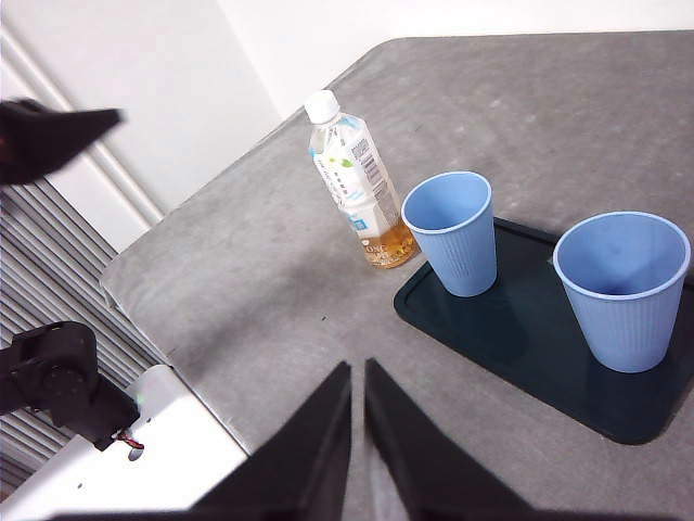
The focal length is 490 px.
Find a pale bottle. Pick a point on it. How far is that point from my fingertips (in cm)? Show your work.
Where the fingertips would meet: at (359, 376), depth: about 12.3 cm
Pale bottle: at (358, 179), depth: about 49.2 cm
Ahead = object depth - fingertip depth = 49.2 - 12.3 = 36.9 cm
Right of the fingertips: about 0.2 cm
Down from the fingertips: about -10.9 cm
Straight-line distance = sqrt(ahead^2 + right^2 + down^2) = sqrt(36.9^2 + 0.2^2 + (-10.9)^2) = 38.5 cm
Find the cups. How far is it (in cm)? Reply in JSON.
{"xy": [452, 228], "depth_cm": 41.8}
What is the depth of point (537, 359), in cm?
42.0
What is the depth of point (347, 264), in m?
0.604
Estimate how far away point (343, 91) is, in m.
0.953
